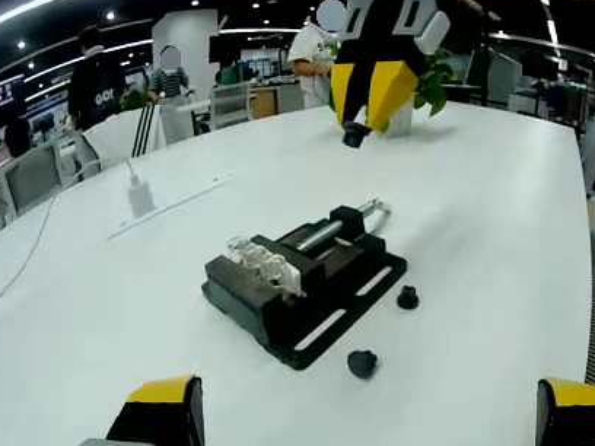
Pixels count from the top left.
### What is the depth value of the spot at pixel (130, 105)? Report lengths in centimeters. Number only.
263.3

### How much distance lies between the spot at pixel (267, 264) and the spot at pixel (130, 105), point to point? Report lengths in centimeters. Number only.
319.9

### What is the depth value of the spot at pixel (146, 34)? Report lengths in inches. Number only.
173.8

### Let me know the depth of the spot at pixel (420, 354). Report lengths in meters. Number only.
0.187

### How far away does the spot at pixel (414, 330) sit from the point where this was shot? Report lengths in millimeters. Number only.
208

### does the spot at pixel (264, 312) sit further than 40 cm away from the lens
no

